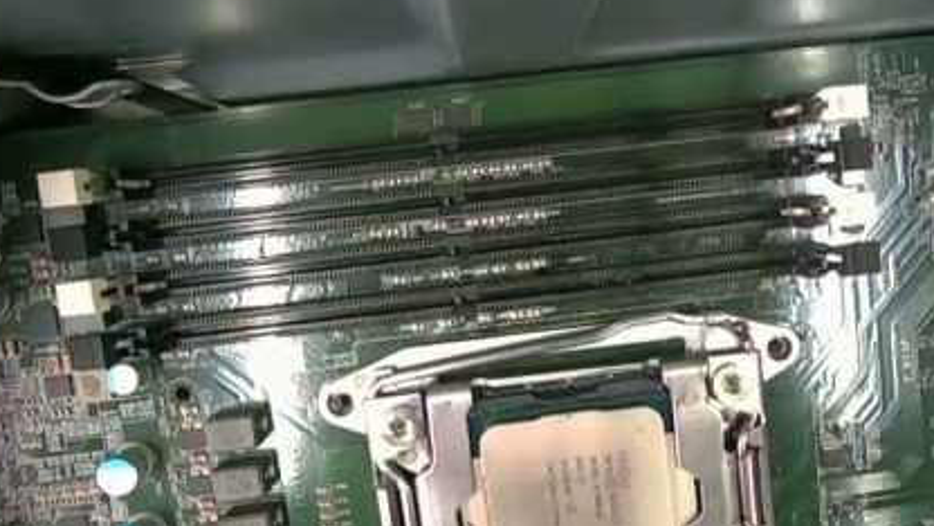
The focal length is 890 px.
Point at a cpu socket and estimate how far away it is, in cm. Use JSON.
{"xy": [560, 466], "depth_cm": 18.6}
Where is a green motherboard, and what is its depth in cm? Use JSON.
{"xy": [919, 203], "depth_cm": 19.4}
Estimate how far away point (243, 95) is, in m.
0.178
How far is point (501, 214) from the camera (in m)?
0.185
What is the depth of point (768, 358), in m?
0.194
